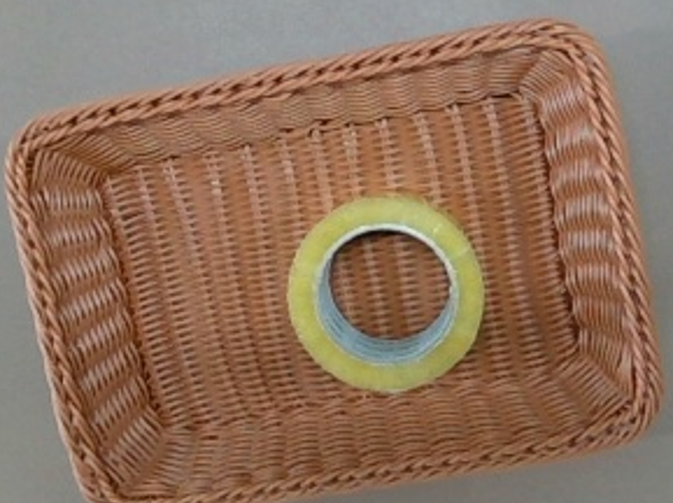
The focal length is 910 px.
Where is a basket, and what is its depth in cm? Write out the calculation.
Pixel: (57, 320)
Endpoints: (41, 335), (637, 219)
Span in pixels = √((637 - 41)² + (335 - 219)²) = 607 px
Physical span ≈ 33.7 cm
Distance from the camera = focal length × physical span / span in pixels = 910 × 33.7 / 607 = 50.5 cm
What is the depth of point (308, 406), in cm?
57.1
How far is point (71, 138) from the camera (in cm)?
50.2
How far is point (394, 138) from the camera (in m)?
0.553
